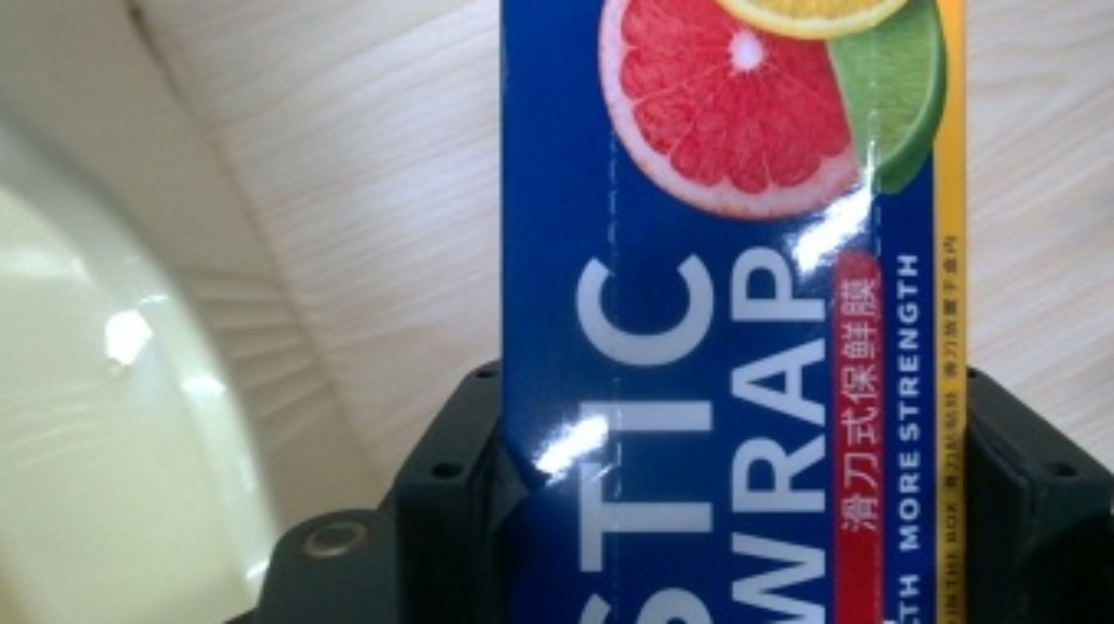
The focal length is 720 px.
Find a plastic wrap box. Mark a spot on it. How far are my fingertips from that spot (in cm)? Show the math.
Where the fingertips would meet: pixel (708, 408), depth: about 11.4 cm
Plastic wrap box: pixel (734, 362), depth: about 8.0 cm
Forward = object depth - fingertip depth = 8.0 - 11.4 = -3.4 cm
Right of the fingertips: about 0.0 cm
Down from the fingertips: about -0.7 cm
Straight-line distance = sqrt(forward^2 + right^2 + down^2) = sqrt((-3.4)^2 + 0.0^2 + (-0.7)^2) = 3.5 cm
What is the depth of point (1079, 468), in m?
0.073
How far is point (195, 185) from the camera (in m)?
0.277
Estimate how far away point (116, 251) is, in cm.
27.2
